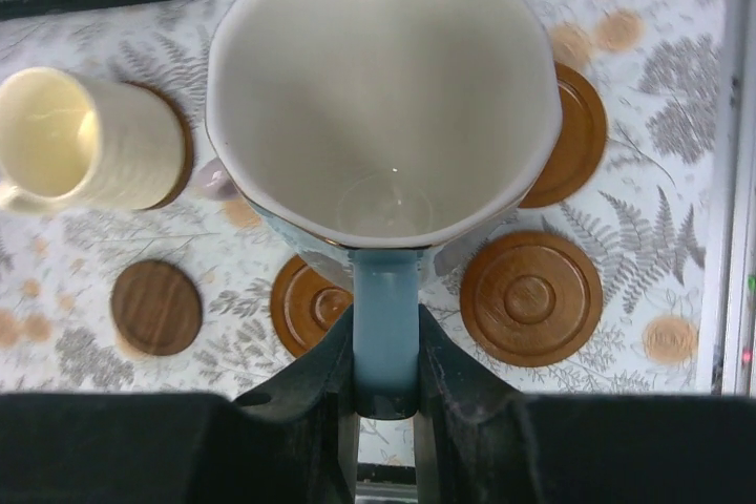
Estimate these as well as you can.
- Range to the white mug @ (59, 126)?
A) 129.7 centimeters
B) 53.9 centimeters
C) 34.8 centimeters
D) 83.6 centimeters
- C)
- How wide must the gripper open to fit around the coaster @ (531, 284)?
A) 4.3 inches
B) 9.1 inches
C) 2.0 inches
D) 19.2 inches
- A)
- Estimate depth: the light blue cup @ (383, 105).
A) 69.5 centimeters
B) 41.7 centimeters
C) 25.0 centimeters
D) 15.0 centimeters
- D)
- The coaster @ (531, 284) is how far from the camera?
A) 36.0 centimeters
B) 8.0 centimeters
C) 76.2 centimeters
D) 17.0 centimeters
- A)
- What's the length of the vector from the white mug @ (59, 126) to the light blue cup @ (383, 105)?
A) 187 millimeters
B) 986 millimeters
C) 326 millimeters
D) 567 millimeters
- C)
